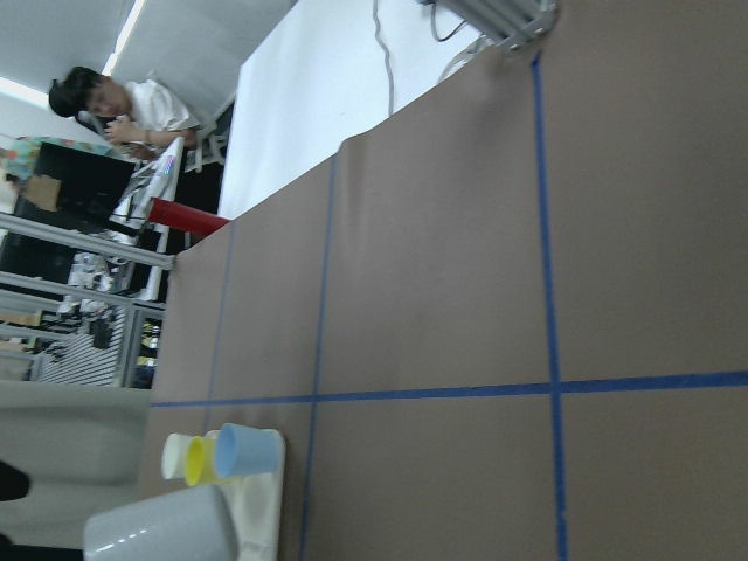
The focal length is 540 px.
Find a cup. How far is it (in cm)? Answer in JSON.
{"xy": [248, 450], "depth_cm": 76.3}
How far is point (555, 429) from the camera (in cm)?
46.5
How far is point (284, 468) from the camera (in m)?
0.803
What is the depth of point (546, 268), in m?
0.511
